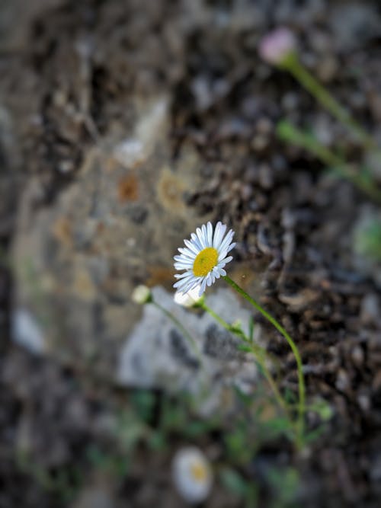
Would you mind estimating how wide the pink flower bud near (277, 46) is, in m? -> 0.009
The white daisy flower near (203, 257) — real length, in m? -> 0.018
Of the two, the white daisy flower near (203, 257) and the pink flower bud near (277, 46), which is closest to the camera? -> white daisy flower
Find the distance between the green plant stalk near (294, 351) and the pink flower bud near (277, 46). Report lengths in m. -> 0.109
